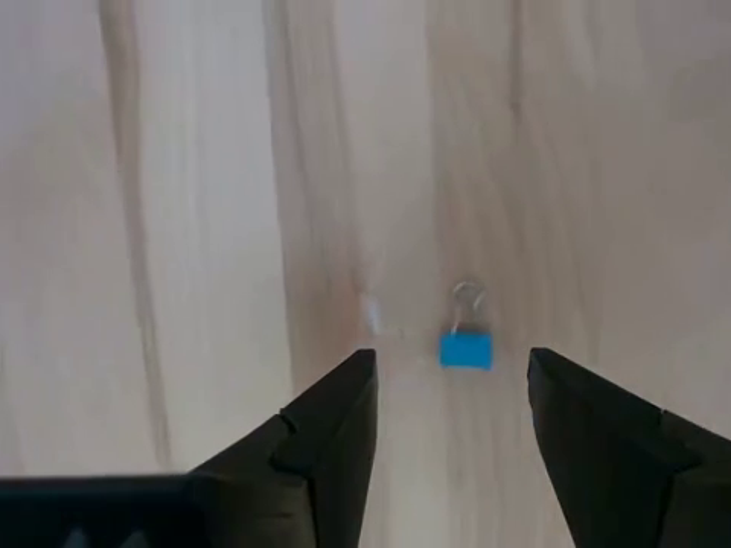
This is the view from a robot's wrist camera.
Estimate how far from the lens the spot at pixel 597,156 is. 13.3 cm, roughly.
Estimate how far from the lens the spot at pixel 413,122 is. 13.8 cm, roughly.
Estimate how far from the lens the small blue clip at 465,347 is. 14.1 cm, roughly.
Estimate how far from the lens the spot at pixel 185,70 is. 14.5 cm, roughly.
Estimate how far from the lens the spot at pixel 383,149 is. 14.0 cm, roughly.
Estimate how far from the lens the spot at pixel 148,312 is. 15.7 cm, roughly.
